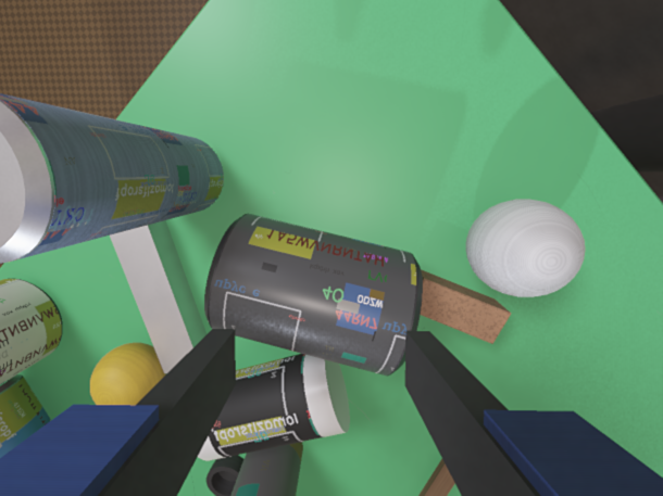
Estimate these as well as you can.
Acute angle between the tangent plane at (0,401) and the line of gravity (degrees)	1
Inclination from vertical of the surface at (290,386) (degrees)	40
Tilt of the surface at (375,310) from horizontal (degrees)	20
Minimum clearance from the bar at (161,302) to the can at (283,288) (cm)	4
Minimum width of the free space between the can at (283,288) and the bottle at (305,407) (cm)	1
